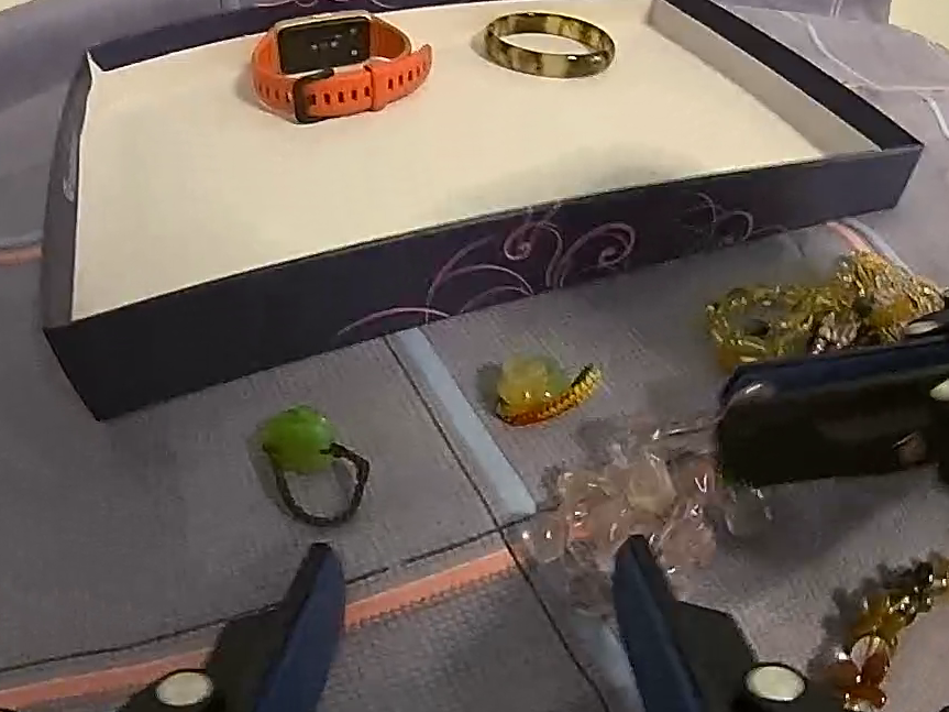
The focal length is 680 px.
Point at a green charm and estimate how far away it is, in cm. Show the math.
Position in the image: (295, 438)
Endpoints: (298, 405), (298, 473)
Size in the image = 473 − 405 = 68 px
Actual size ≈ 1.4 cm
Depth = focal length × actual size ÷ size in the image = 680 × 1.4 ÷ 68 = 14.0 cm
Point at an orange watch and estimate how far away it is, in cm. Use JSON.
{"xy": [326, 76], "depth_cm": 22.6}
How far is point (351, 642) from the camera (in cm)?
12.0
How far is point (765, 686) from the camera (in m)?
0.074
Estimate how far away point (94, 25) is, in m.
0.273
